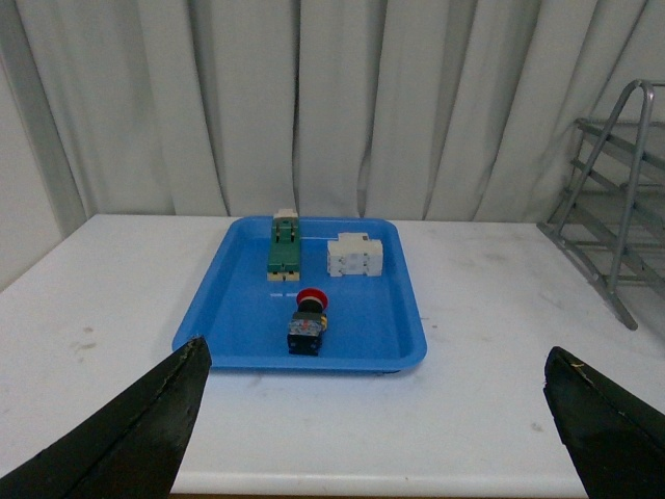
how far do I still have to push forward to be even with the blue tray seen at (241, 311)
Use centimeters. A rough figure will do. 34 cm forward.
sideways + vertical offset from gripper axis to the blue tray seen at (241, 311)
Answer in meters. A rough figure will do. You'd move 0.12 m to the left and 0.25 m down.
